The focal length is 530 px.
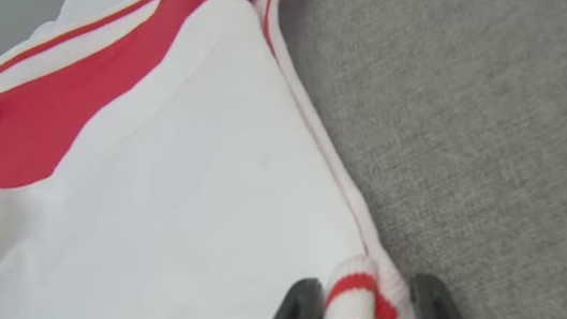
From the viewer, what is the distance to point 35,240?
0.548ft

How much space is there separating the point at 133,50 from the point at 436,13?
0.12 m

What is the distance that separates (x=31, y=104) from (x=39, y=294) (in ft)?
0.39

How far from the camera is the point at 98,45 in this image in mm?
235

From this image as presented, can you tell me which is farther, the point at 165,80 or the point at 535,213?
the point at 165,80

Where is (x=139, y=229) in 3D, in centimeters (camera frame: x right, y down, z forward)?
(-3.7, 1.9, 14.3)

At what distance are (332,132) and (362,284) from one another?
51 mm

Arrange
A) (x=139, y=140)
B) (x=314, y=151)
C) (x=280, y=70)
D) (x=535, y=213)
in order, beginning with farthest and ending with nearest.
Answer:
(x=139, y=140), (x=280, y=70), (x=314, y=151), (x=535, y=213)

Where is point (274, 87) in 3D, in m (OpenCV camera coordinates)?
(-0.002, -0.018, 0.141)

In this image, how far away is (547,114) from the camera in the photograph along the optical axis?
97 mm

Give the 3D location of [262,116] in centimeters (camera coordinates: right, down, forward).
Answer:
(-0.5, -1.0, 13.8)

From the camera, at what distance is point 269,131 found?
13.3 centimetres

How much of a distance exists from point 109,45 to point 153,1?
0.081 ft

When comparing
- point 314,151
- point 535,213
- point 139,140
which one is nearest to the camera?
point 535,213

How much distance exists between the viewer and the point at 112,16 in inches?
9.49

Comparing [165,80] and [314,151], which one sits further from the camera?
[165,80]

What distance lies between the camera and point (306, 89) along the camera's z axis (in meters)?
0.15

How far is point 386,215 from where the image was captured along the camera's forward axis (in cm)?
10.5

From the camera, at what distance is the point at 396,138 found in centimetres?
11.6

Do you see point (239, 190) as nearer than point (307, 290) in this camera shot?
No

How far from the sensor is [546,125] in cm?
9.6

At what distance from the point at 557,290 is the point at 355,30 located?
94 millimetres

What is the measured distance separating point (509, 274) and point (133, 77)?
152 millimetres
